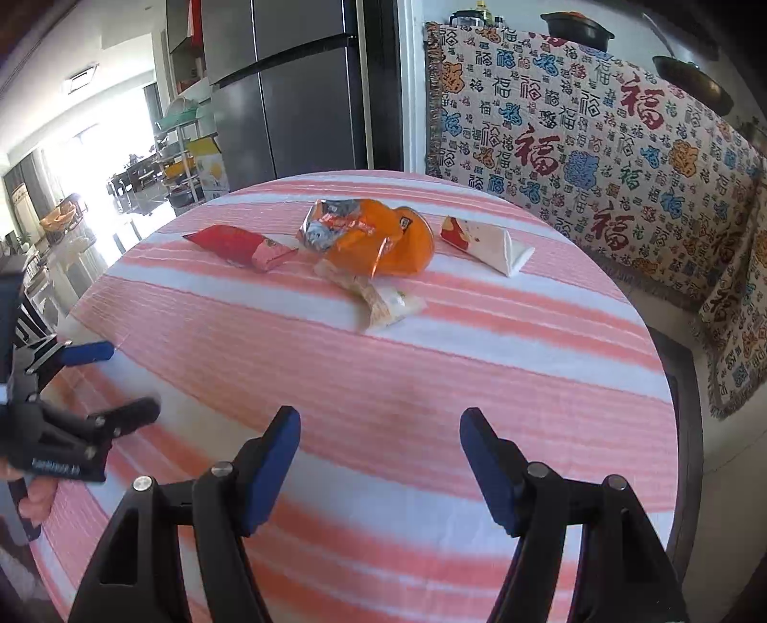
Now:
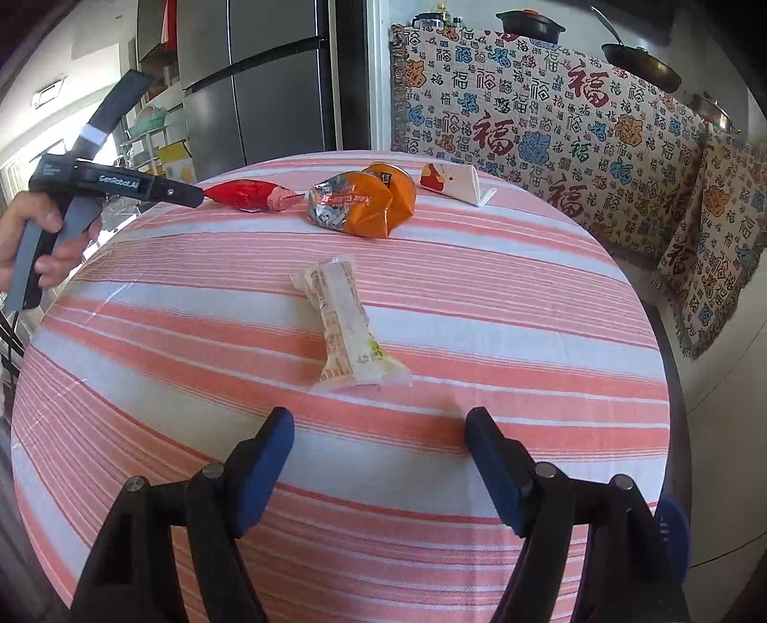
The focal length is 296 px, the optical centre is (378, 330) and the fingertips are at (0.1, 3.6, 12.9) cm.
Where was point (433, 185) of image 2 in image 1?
[455, 241]
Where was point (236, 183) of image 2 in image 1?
[220, 230]
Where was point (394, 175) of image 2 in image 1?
[413, 221]
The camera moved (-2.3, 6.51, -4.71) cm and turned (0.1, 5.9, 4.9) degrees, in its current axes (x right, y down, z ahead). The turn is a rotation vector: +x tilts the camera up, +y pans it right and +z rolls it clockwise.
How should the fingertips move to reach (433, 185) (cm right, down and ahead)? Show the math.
Same point in image 1: (455, 241)
Lens distortion: too large to triangulate
Depth ~ 27.3 cm
Right of the camera ~ 5.6 cm
Down from the camera ~ -14.9 cm
Offset = (right, down, depth) - fingertips = (5.6, -14.9, 27.3) - (0.1, 3.6, 12.9) = (5.5, -18.5, 14.4) cm
Would the fingertips close on that exact spot? no
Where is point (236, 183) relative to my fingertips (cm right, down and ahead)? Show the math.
Same point in image 1: (220, 230)
Lens distortion: significant, but it mostly cancels in the depth
Without the rotation = (220, 230) rotated by (-0.1, -5.9, -4.9) degrees = (170, 240)
Shift in x = 170 - 236 = -66 px
Pixels from centre = 170 - 378 = -208 px
Depth = (focal length * move right - pixels from centre * move ahead) / shift = (296 * (-2.3) - (-208) * (-4.71)) / (-66) = (-680.8 - 979.68) / (-66) = -1660.48 / (-66) = 25.2 cm
Right of the camera ~ -14.7 cm
Down from the camera ~ -15.2 cm
Offset = (right, down, depth) - fingertips = (-14.7, -15.2, 25.2) - (0.1, 3.6, 12.9) = (-14.8, -18.8, 12.3) cm
Would the fingertips close on that exact spot? no
